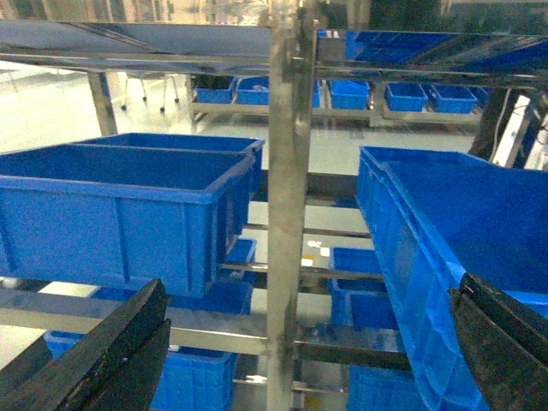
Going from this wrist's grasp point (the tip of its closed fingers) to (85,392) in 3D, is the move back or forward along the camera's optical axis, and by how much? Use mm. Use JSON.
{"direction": "back", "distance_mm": 32}

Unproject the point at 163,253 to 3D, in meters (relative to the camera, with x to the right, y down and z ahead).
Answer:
(-0.171, 0.058, 0.498)

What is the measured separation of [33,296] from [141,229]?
207 millimetres

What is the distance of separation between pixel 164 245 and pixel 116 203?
0.285ft

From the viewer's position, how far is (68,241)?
1.673 ft

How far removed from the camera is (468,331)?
90mm

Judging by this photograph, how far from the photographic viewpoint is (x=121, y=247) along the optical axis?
0.494m

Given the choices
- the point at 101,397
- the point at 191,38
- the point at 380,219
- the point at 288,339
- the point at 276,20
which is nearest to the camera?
the point at 101,397

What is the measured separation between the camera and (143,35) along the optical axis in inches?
15.03

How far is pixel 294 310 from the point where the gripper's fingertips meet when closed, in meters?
0.346

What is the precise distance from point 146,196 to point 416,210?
354 mm

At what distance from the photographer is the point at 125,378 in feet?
0.261

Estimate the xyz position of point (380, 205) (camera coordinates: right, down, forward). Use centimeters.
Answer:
(19.2, -1.5, 67.1)

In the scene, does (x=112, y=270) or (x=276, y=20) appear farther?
(x=112, y=270)

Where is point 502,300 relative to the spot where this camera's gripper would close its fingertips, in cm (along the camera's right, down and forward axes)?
(4.7, -0.1, -1.4)

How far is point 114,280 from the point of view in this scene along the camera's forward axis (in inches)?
20.60

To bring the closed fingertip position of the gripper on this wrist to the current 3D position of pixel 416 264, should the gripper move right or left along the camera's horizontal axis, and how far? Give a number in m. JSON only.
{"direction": "right", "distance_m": 0.161}

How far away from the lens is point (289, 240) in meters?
0.381

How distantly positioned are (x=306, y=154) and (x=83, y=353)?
28.1 cm

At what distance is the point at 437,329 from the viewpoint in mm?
353

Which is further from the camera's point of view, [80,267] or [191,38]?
[80,267]

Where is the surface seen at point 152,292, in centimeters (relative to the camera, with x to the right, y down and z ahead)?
(-3.4, 2.1, 9.1)

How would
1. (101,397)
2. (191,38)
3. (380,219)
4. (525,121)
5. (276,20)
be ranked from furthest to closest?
(525,121)
(380,219)
(191,38)
(276,20)
(101,397)

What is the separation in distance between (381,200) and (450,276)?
0.352 m

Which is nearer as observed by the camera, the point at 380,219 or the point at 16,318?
the point at 16,318

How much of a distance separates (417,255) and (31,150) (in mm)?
782

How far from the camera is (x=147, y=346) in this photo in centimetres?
8.8
